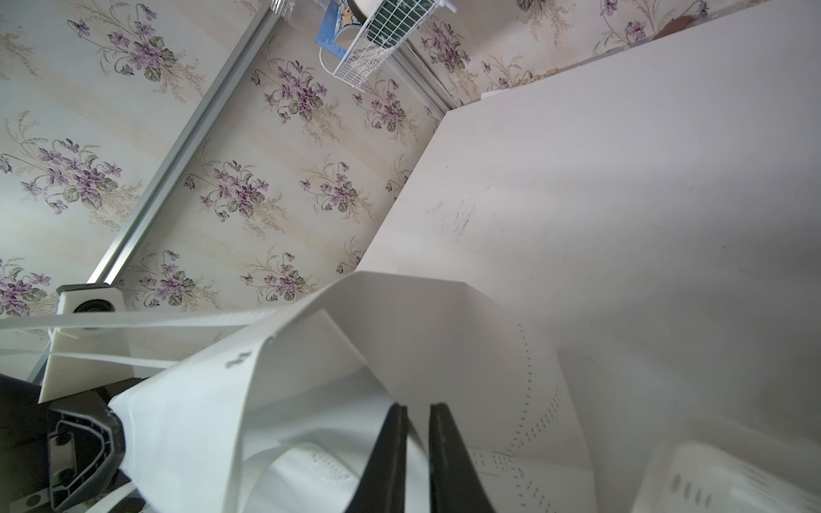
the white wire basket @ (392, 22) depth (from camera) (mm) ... 331
